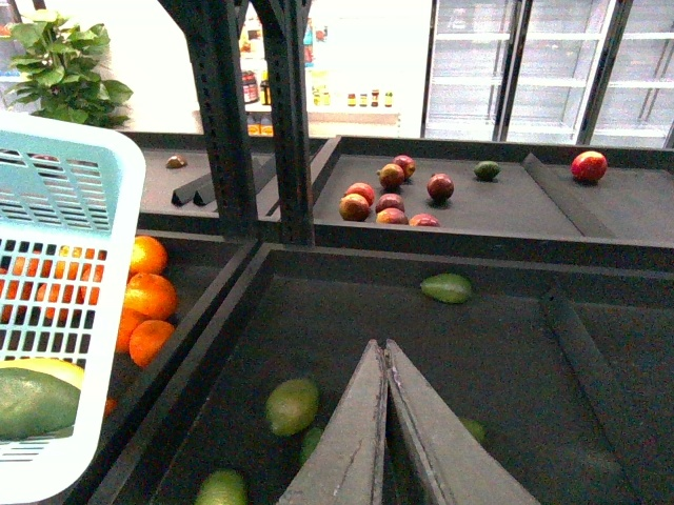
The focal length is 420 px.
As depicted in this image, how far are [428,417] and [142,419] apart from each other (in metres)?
0.555

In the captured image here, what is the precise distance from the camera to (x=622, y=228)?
101.4cm

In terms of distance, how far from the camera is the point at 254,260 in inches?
33.29

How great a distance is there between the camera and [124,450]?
0.473 m

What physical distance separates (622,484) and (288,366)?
1.518 ft

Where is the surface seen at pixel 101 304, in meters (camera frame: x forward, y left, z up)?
(0.320, 0.181, -0.036)

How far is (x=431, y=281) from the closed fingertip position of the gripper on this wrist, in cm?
73.5

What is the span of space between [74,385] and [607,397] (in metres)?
0.657

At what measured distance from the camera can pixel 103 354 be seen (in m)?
0.316

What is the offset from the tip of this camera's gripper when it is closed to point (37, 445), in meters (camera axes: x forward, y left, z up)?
(0.237, 0.251, -0.130)

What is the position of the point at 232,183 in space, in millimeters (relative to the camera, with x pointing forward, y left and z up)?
(875, 220, 154)

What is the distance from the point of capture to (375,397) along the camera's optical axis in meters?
0.078

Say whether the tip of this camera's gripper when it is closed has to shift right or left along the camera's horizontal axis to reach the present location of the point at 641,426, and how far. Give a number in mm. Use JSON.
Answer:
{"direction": "right", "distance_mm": 369}

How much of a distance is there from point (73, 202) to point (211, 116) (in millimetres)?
432

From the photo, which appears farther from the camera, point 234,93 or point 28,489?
point 234,93

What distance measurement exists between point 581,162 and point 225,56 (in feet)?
3.436

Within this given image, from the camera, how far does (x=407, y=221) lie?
0.982 m

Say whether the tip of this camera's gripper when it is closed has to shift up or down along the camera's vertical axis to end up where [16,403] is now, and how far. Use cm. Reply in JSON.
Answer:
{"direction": "down", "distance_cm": 10.0}

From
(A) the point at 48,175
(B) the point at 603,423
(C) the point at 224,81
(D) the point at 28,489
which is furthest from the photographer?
(C) the point at 224,81

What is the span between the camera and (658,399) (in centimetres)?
59.8

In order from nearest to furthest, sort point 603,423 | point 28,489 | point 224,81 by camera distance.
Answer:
1. point 28,489
2. point 603,423
3. point 224,81

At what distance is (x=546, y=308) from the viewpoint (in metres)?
0.776

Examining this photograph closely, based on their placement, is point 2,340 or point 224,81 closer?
point 2,340

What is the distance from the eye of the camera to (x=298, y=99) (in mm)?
761

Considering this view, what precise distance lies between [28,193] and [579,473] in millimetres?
697

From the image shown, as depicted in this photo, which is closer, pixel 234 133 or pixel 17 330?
pixel 17 330

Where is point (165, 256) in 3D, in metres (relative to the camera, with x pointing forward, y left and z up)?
(0.903, 0.371, 0.003)
